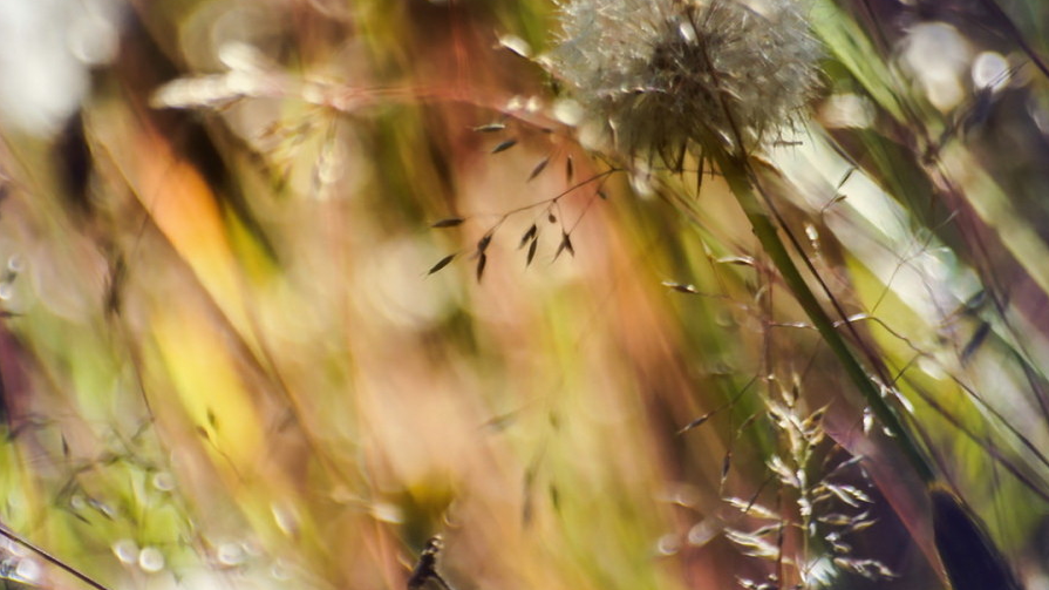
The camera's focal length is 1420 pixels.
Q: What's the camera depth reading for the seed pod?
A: Approximately 18 centimeters.
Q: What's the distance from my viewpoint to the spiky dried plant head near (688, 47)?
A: Approximately 18 centimeters.
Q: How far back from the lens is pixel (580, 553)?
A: Approximately 23 centimeters.
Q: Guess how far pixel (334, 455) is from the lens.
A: Approximately 24 centimeters.
